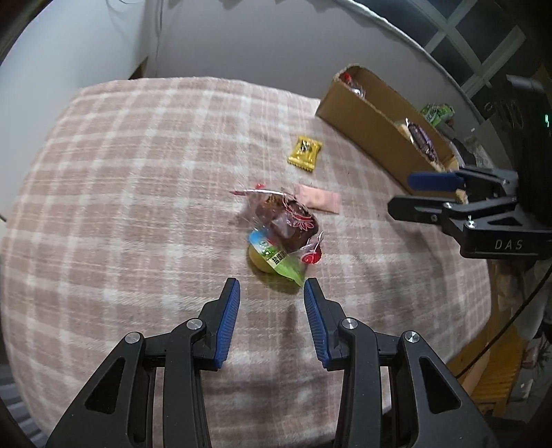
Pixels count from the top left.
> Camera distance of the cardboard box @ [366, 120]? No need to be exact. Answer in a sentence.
The cardboard box @ [366, 120] is at a depth of 0.22m.
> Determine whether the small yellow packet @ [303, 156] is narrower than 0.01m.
No.
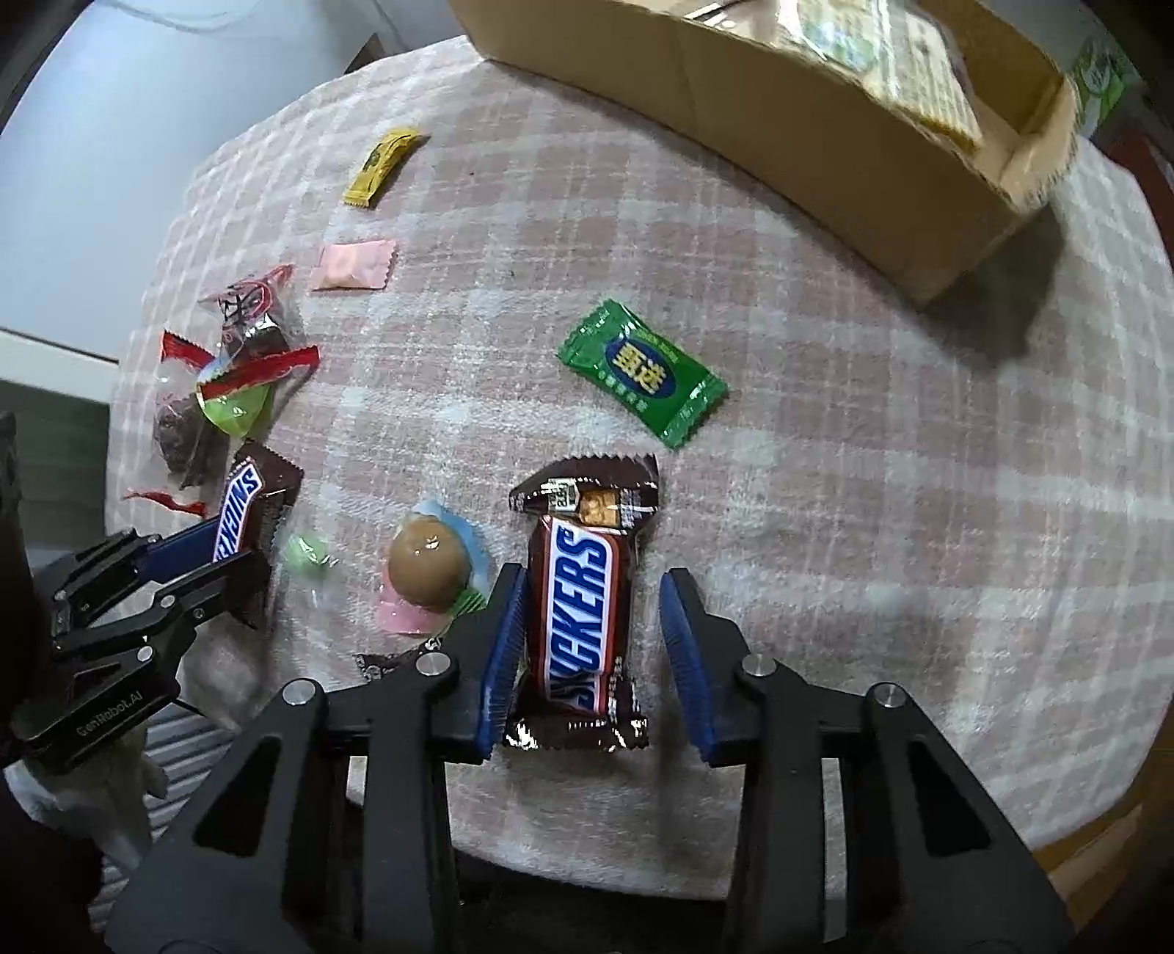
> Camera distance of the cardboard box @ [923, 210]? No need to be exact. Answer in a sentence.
The cardboard box @ [923, 210] is at a depth of 0.08m.
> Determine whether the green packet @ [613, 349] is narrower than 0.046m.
Yes.
